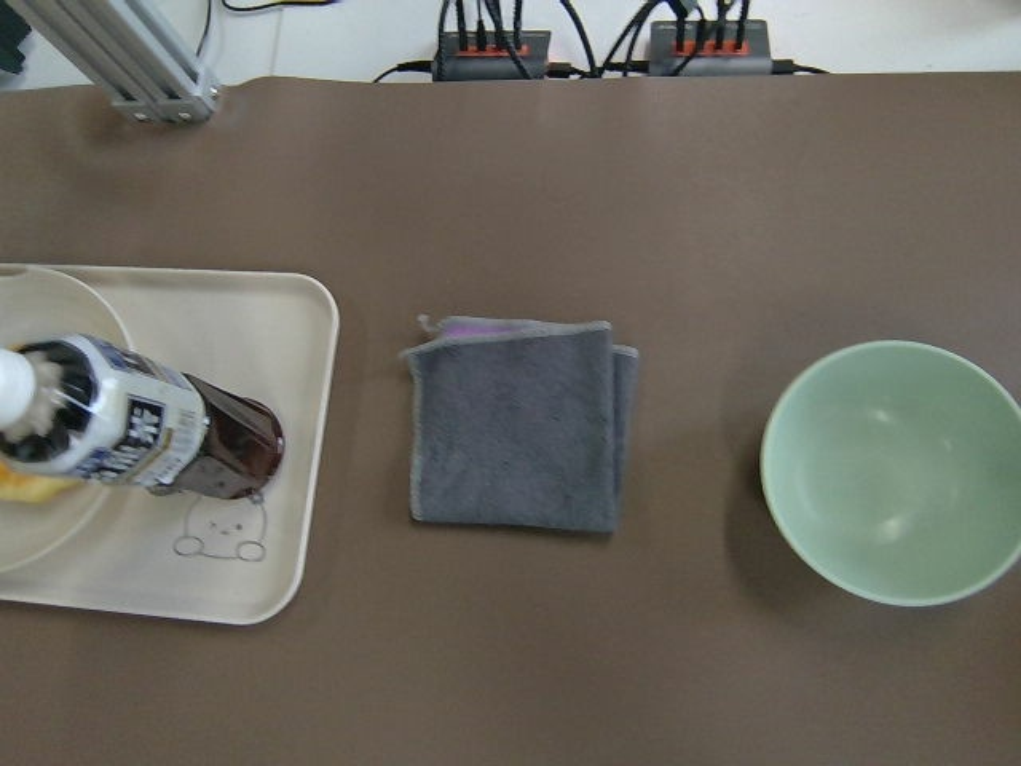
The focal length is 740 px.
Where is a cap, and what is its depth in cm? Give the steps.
Location: (16, 367)
Endpoints: (18, 353), (18, 420)
Span in pixels = 420 - 353 = 67 px
True span ~ 2.6 cm
Depth = focal length * true span / span in pixels = 740 * 2.6 / 67 = 28.7 cm
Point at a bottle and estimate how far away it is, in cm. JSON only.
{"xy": [90, 410], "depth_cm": 30.1}
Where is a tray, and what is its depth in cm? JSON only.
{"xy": [257, 334], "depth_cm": 48.3}
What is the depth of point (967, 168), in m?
0.454
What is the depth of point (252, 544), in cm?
45.4
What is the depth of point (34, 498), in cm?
45.2
